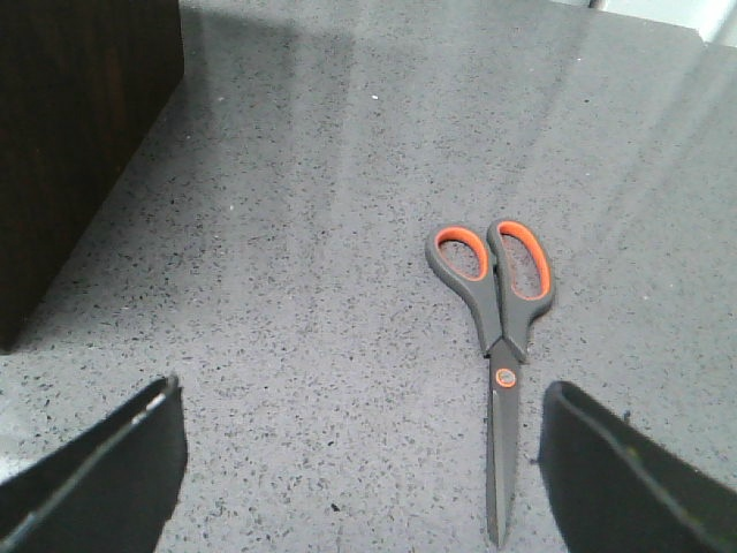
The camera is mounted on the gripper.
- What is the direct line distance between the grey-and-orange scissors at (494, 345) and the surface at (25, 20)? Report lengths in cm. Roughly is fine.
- 26 centimetres
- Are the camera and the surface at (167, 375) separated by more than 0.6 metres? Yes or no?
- No
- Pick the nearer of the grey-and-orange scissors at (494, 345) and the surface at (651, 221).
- The grey-and-orange scissors at (494, 345)
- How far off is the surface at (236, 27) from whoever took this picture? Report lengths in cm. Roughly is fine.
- 49 centimetres
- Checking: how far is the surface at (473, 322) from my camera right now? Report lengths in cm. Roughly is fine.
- 32 centimetres
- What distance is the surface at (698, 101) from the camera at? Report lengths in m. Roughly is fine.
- 0.53 metres
